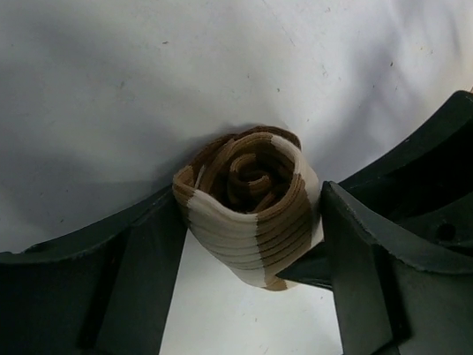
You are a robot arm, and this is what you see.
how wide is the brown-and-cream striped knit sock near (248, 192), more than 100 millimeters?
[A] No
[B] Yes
[A] No
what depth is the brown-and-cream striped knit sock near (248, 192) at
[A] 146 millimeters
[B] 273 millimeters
[A] 146 millimeters
